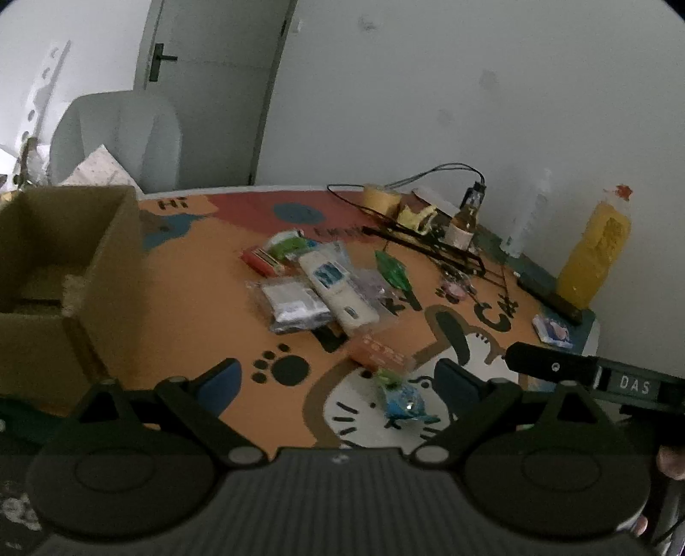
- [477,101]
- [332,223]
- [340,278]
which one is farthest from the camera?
[477,101]

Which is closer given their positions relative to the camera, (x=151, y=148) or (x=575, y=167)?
(x=575, y=167)

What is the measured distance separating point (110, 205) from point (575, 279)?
2.653 ft

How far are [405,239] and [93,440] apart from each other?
1.867 feet

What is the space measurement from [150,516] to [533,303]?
2.061ft

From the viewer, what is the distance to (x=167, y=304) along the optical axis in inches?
11.55

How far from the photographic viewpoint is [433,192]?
860 mm

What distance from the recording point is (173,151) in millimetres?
862

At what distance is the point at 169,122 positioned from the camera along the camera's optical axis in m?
0.834

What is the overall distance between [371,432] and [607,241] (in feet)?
2.018

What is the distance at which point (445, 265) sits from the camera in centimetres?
50.9

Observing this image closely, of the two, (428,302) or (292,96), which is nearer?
(428,302)

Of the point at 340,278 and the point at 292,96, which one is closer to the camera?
the point at 340,278

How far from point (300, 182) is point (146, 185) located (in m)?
0.900

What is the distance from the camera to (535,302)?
0.529 m

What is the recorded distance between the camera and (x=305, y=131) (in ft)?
5.044

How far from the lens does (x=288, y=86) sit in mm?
1597

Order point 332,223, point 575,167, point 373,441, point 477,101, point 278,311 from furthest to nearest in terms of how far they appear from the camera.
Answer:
point 477,101
point 575,167
point 332,223
point 278,311
point 373,441

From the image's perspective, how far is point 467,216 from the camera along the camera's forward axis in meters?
0.562

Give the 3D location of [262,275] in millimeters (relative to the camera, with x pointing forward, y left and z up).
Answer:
(373, 92, 13)

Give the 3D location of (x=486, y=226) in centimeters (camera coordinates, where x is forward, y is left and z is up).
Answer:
(86.7, -43.7, 17.8)

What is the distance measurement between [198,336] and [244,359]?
0.050 m

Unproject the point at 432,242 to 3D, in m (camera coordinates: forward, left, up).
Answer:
(0.581, -0.175, 0.083)
